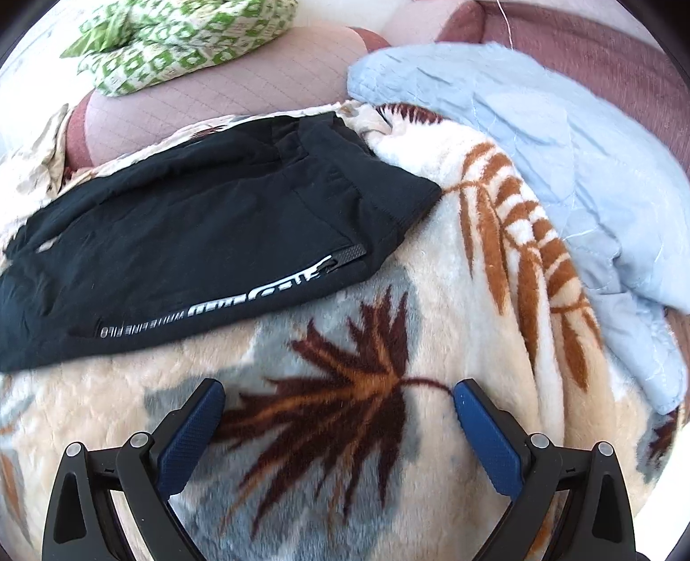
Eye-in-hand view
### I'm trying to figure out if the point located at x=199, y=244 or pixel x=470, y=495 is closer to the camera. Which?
Pixel x=470, y=495.

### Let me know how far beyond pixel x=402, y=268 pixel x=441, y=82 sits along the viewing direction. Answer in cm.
9.1 cm.

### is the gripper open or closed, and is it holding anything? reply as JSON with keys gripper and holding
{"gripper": "open", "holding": false}

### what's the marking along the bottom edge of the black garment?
white printed lettering

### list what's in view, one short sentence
A black garment on a leaf-patterned plush blanket, a light blue quilted cover, a green and white cloth, pink quilted padding and two gripper fingers.

